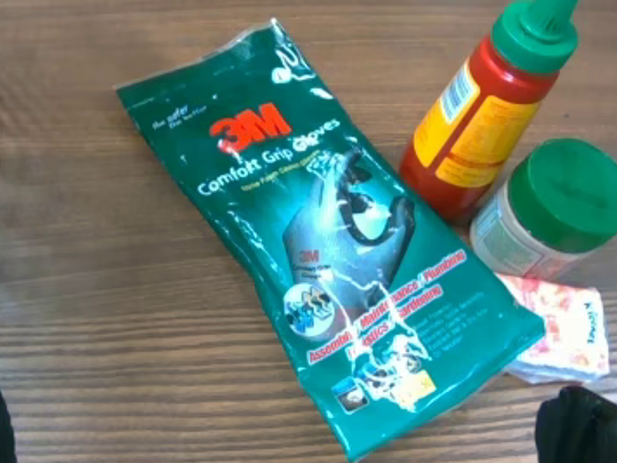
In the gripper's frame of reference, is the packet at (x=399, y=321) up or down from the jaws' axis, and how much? 12.3 cm down.
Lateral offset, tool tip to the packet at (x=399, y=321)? 6.6 cm to the right.
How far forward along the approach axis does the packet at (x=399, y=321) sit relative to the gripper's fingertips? 19.2 cm.
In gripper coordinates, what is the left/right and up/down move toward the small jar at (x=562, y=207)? 15.3 cm to the right and 5.9 cm down.
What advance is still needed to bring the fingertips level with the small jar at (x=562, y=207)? 20.9 cm.
